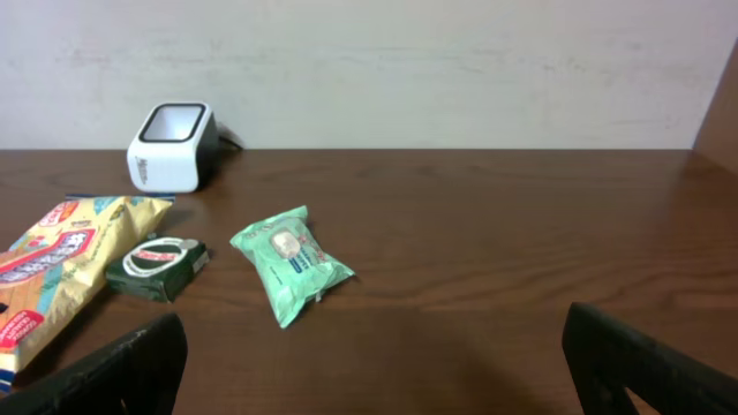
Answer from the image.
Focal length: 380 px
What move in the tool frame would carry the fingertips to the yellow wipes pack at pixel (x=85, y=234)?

left by 26.7 cm, then down by 9.9 cm, then forward by 23.5 cm

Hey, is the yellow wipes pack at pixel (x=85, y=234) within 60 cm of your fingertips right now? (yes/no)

yes

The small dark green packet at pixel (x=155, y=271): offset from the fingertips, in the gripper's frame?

left by 18.2 cm, then down by 11.3 cm, then forward by 19.4 cm

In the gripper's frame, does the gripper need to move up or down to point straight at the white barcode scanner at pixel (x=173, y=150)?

down

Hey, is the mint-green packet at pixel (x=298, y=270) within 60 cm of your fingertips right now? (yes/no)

yes

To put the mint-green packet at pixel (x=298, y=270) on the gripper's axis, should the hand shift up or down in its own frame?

down

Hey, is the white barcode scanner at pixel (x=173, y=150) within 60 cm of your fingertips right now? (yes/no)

yes

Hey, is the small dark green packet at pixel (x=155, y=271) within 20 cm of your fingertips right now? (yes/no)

no

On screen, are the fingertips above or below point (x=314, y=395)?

above

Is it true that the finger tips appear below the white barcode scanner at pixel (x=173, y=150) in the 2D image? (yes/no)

yes

